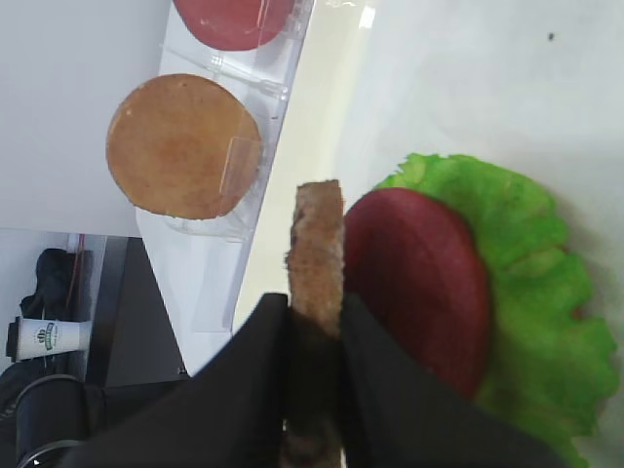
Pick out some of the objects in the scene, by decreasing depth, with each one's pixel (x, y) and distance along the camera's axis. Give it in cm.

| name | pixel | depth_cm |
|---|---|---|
| white paper cup | [27, 338] | 97.1 |
| clear plastic holder | [261, 78] | 33.9 |
| brown round patty | [179, 145] | 30.1 |
| red round slice | [220, 24] | 28.8 |
| dark red round slice | [416, 265] | 14.7 |
| green lettuce leaf | [550, 370] | 11.8 |

